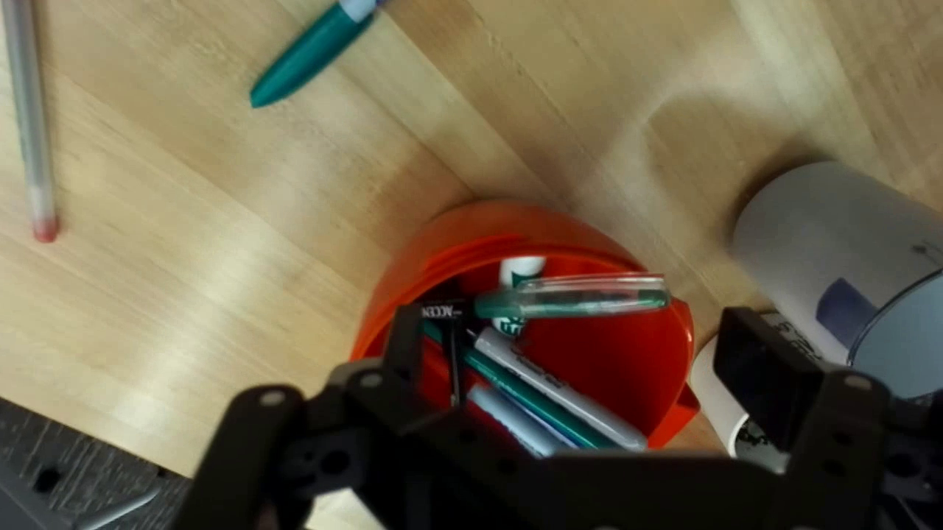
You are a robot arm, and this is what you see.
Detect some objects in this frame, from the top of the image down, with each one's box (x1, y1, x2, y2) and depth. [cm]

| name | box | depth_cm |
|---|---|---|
| teal marker | [250, 0, 385, 107] | 20.1 |
| clear red pen | [0, 0, 58, 242] | 22.9 |
| gray cup | [732, 162, 943, 398] | 21.0 |
| orange cup | [351, 200, 699, 448] | 23.7 |
| white glue stick | [492, 256, 546, 337] | 21.4 |
| green transparent pen | [423, 274, 670, 319] | 19.4 |
| white mug | [689, 313, 825, 473] | 32.0 |
| teal marker | [423, 320, 619, 448] | 22.3 |
| white glue stick | [469, 328, 648, 451] | 23.7 |

